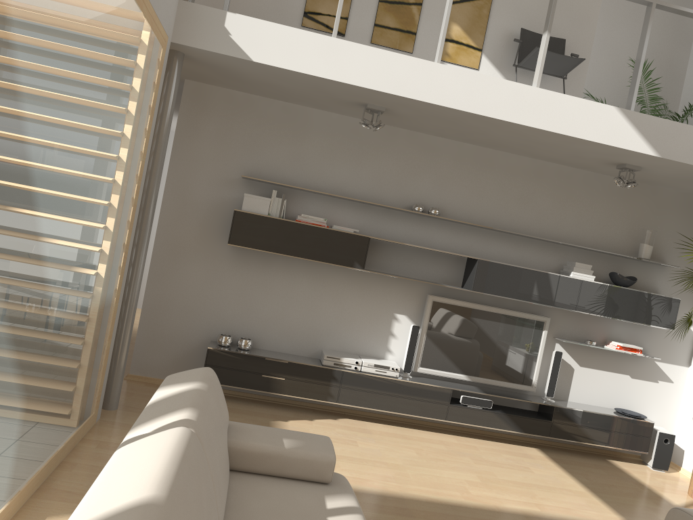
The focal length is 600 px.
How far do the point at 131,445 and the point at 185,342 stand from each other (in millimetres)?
3575

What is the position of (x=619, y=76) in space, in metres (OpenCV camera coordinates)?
(3.17, -2.12, 6.96)

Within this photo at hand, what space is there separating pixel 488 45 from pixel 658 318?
9.94 ft

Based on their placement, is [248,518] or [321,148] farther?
[321,148]

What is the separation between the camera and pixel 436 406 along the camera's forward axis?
5.42m

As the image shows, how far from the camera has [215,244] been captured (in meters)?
5.38

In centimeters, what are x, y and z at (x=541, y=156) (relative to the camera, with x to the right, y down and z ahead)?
(180, -96, 555)

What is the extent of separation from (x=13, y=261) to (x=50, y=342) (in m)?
0.74

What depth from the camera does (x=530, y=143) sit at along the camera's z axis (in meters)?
5.11

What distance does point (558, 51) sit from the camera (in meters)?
5.57

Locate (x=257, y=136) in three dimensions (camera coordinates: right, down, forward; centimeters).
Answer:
(-80, -111, 538)

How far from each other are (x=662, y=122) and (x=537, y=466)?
9.86 feet

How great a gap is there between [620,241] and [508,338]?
58.8 inches

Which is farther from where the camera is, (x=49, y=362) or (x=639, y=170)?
(x=639, y=170)

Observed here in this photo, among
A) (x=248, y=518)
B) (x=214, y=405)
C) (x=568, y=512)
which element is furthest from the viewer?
(x=568, y=512)

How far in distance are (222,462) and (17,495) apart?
1.16m

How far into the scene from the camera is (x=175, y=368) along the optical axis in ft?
17.7

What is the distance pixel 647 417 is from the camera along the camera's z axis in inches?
237

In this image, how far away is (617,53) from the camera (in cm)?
694

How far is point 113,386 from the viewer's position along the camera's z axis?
4451 mm

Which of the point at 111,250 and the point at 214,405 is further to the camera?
the point at 111,250

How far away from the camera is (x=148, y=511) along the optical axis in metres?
1.41

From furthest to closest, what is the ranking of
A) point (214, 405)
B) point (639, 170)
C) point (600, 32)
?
point (600, 32)
point (639, 170)
point (214, 405)
